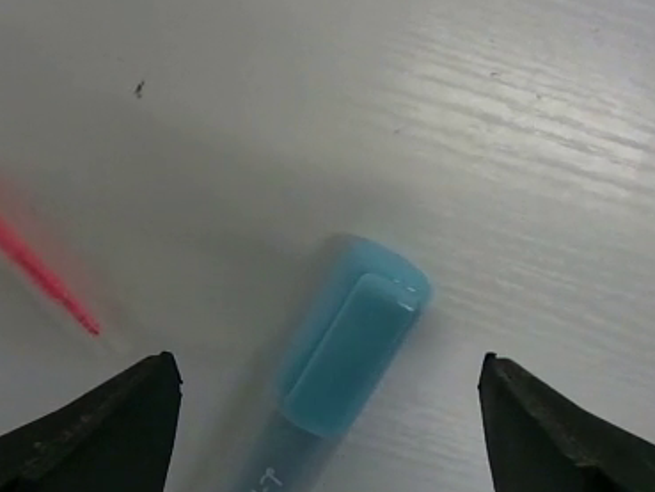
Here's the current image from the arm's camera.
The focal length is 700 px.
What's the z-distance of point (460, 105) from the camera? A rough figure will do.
16 cm.
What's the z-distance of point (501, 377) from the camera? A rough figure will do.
13 cm.
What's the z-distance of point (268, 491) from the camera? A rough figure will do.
18 cm.
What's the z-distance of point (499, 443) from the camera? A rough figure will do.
13 cm.
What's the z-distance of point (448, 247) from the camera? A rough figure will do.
17 cm.
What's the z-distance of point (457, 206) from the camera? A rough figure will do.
17 cm.
